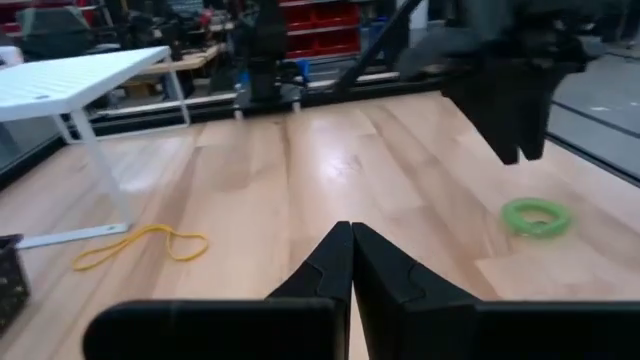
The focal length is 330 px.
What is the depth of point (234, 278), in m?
0.258
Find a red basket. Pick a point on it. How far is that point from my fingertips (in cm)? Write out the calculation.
Where the fingertips would meet: at (352, 239), depth ≈ 11.0 cm
Red basket: at (338, 41), depth ≈ 346.3 cm
Ahead = object depth - fingertip depth = 346.3 - 11.0 = 335.3 cm
Right of the fingertips ≈ 16.0 cm
Down from the fingertips ≈ -153.6 cm
Distance = √(ahead² + right² + down²) = √(335.3² + 16.0² + (-153.6)²) = 369.2 cm
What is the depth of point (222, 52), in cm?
231.7
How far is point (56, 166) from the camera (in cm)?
49.4
